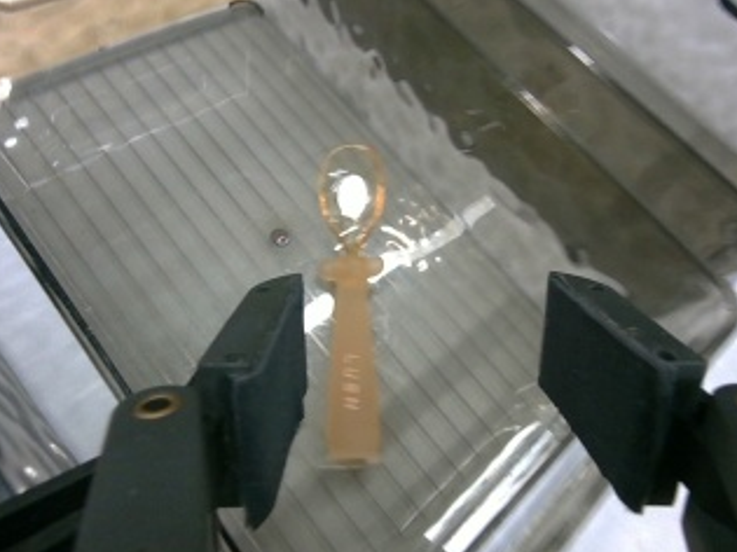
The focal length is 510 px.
The camera sees the pale orange translucent plastic spoon @ (347,312) at a depth of 199 mm.
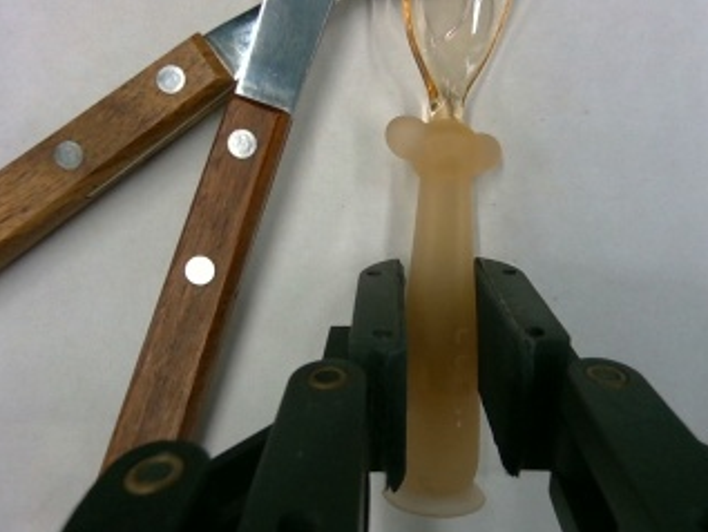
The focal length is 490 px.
The camera sees the spot at (539,387) at a depth of 67 mm.
